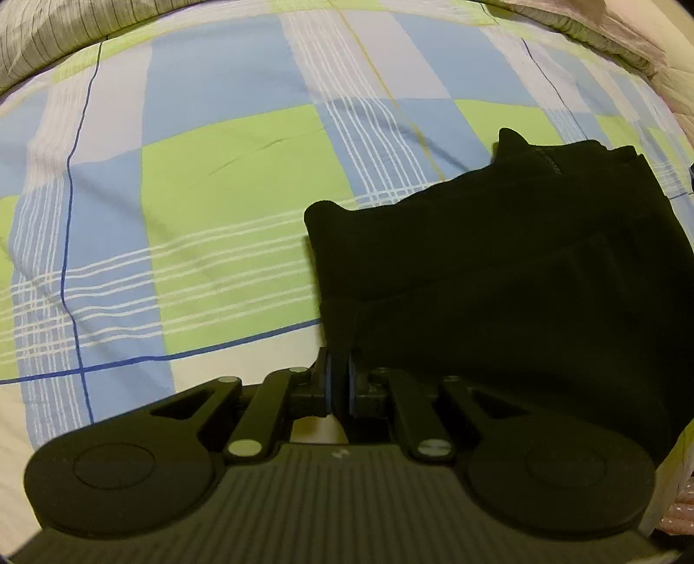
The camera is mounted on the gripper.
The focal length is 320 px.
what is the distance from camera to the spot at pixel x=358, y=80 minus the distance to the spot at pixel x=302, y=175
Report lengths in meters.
0.035 m.
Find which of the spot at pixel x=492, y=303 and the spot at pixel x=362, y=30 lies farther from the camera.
The spot at pixel x=362, y=30.
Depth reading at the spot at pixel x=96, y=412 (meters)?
0.148 m.
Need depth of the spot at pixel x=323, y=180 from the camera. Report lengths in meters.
0.215 m.
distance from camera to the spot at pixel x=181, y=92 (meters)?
0.219 m.
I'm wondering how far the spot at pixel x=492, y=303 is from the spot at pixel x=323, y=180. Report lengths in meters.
0.138 m.
